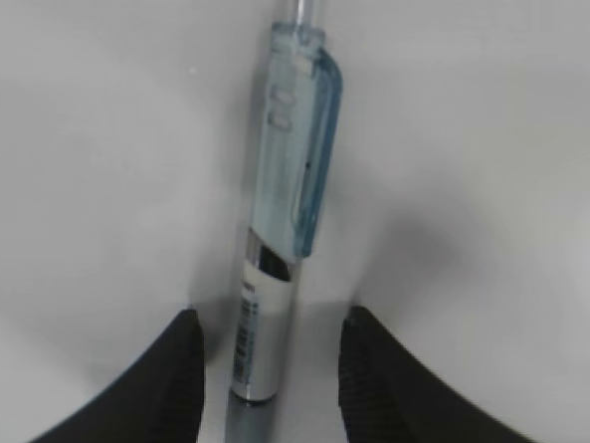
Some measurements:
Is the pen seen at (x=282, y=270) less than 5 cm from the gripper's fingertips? Yes
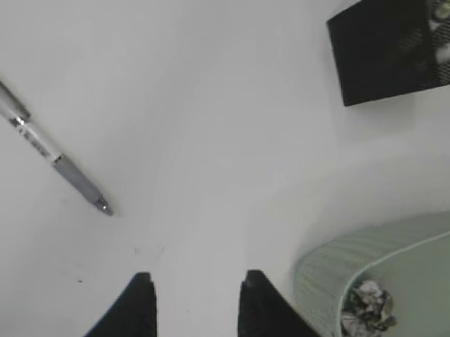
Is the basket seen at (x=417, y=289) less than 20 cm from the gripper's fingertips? No
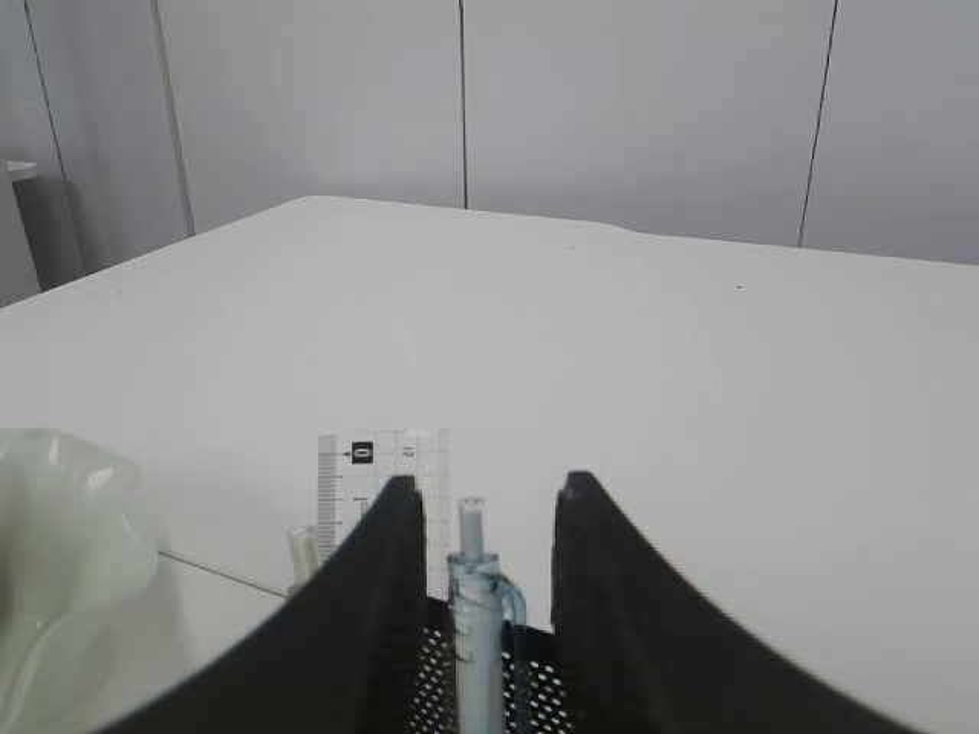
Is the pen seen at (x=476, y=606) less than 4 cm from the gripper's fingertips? Yes
